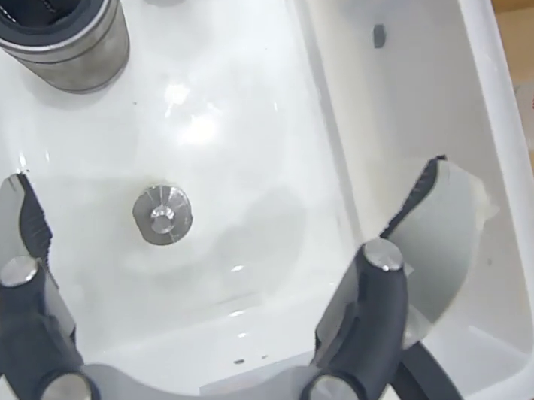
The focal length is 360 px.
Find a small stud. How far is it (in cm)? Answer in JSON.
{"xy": [162, 215], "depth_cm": 14.3}
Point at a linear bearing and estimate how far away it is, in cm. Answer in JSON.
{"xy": [43, 0], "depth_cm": 15.9}
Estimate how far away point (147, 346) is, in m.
0.191
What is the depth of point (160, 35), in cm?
19.4
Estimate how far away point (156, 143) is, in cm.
19.3
